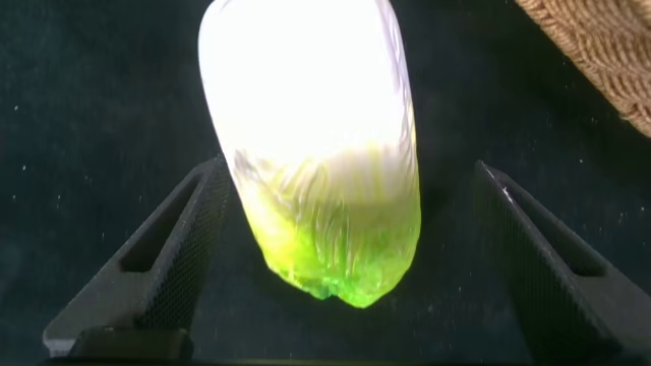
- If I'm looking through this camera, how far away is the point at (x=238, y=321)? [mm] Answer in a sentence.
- From the viewpoint of this photo, the point at (x=238, y=321) is 232 mm away.
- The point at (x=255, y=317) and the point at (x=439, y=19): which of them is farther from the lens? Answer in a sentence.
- Of the point at (x=255, y=317) and the point at (x=439, y=19), the more distant from the viewpoint is the point at (x=255, y=317).
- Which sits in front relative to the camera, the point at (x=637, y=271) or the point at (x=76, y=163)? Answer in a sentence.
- Between the point at (x=76, y=163) and the point at (x=637, y=271), the nearer to the camera turns out to be the point at (x=76, y=163).
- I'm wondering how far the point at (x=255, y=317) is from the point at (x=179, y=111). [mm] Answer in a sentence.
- The direct distance between the point at (x=179, y=111) and the point at (x=255, y=317) works out to 148 mm.
